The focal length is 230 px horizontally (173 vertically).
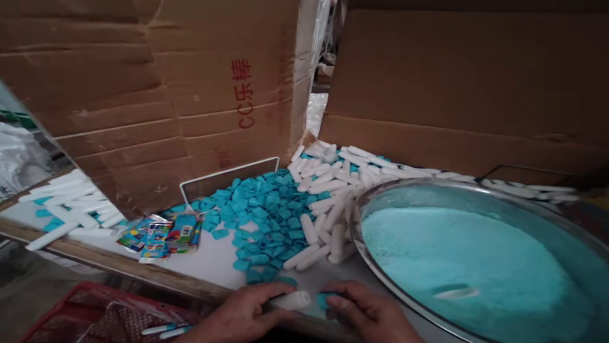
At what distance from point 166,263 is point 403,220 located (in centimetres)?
45.7

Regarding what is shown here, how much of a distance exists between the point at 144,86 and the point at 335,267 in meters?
0.47

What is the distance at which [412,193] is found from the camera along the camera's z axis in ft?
1.72

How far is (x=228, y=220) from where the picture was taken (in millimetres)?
445

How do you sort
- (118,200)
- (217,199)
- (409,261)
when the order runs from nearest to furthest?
(118,200) < (409,261) < (217,199)

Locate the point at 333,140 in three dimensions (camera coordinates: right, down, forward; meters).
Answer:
(0.076, -0.112, 0.682)

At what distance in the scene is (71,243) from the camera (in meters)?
0.35

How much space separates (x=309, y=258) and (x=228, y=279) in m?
0.15

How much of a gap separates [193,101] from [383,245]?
436 mm

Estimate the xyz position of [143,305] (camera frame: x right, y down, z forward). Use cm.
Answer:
(-52.9, 58.9, 63.5)

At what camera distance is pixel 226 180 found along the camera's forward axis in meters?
0.49

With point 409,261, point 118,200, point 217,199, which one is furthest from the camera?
point 217,199

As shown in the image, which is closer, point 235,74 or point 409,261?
point 235,74

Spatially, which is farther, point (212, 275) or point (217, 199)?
point (217, 199)

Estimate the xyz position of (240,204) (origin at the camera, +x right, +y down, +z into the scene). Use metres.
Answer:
(-0.135, 0.092, 0.471)

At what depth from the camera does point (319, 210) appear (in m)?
0.48

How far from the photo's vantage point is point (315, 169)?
0.58m

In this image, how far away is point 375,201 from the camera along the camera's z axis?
0.49m

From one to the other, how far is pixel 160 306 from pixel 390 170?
0.88 metres

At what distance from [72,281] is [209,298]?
3.607 ft

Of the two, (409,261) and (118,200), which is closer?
(118,200)

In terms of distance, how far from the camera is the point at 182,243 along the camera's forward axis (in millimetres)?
368

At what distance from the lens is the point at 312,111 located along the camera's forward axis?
95.2cm
